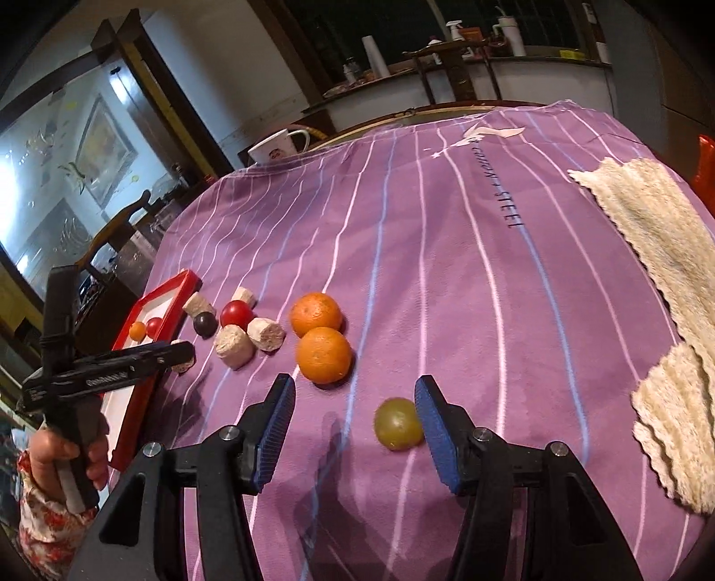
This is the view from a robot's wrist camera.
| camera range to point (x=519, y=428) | 10.4 centimeters |
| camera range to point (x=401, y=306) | 18.5 centimeters |
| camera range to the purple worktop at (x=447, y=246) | 20.2 centimeters |
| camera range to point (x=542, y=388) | 11.1 centimeters |
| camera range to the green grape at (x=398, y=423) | 11.8 centimeters |
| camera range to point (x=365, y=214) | 28.5 centimeters |
